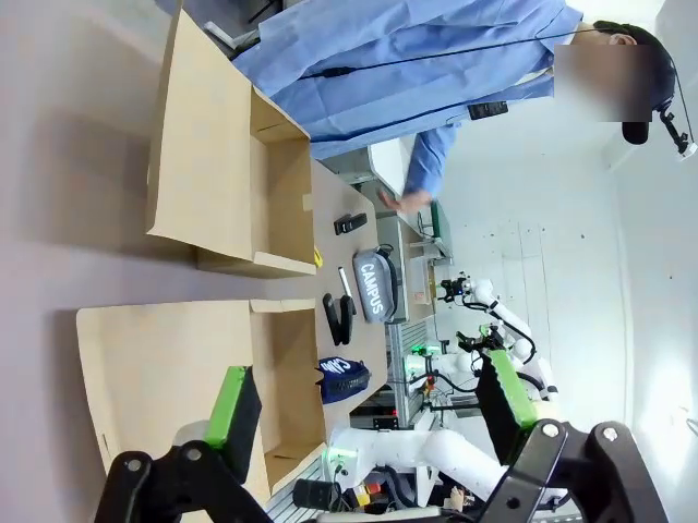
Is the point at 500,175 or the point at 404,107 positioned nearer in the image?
the point at 404,107

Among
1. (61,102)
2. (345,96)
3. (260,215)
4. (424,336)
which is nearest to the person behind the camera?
(61,102)

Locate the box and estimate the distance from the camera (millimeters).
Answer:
(176, 372), 338 millimeters

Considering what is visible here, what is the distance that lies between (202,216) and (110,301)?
13.0 centimetres

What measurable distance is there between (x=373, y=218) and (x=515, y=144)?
8.820ft

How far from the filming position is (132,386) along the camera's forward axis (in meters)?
0.301

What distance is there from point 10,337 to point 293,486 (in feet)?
2.711

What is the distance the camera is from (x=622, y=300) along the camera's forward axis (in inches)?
121.07

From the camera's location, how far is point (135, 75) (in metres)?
0.385

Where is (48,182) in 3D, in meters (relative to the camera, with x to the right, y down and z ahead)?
(-0.274, -0.077, 0.281)

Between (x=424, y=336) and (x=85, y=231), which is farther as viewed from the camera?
(x=424, y=336)

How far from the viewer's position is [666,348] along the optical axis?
250.7 centimetres

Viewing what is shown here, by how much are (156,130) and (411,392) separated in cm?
209.9

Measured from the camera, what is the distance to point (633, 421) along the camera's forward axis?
2.898 metres

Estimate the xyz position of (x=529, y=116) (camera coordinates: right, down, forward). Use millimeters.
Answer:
(1509, -1265, 2906)

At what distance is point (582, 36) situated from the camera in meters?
0.647

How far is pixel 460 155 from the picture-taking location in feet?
11.574

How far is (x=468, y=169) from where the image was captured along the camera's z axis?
3.649 m
